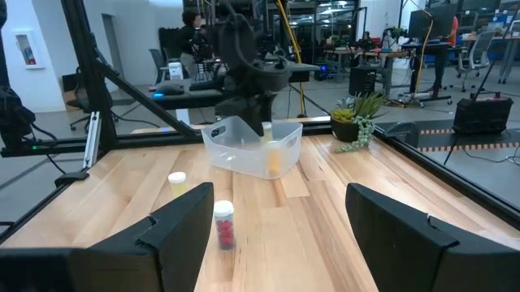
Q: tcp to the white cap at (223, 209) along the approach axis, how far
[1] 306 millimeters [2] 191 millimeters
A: [2]
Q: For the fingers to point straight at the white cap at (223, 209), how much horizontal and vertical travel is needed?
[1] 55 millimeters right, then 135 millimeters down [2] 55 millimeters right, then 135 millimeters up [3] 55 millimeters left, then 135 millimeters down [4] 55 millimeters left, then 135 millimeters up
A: [3]
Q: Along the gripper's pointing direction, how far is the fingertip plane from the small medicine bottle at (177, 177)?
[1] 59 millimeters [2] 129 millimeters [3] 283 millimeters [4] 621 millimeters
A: [3]
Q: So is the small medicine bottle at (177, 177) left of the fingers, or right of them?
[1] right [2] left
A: [2]
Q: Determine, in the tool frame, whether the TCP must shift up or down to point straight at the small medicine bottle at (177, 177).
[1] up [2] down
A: [2]
